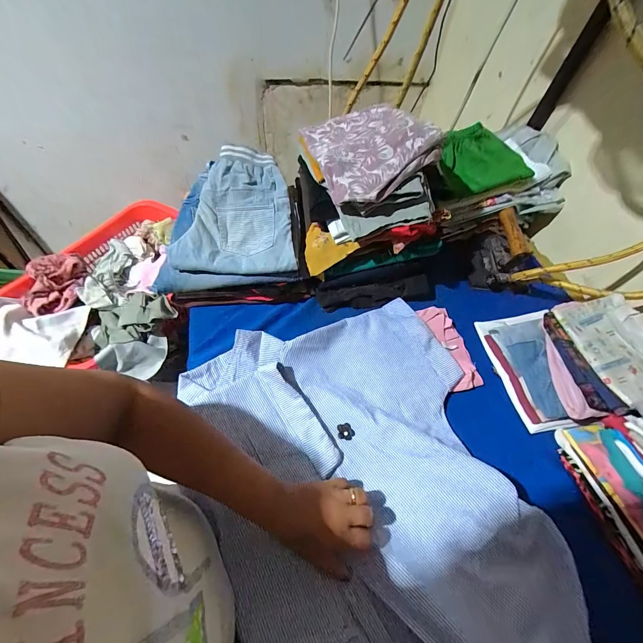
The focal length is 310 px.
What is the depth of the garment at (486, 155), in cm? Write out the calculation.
Edge pixels: (442, 180), (522, 156)
True size ≈ 17.5 cm
Apparent size = sqrt((522 - 442)^2 + (180 - 156)^2) = 84 px
Depth = focal length * true size / apparent size = 310 * 17.5 / 84 = 64.6 cm
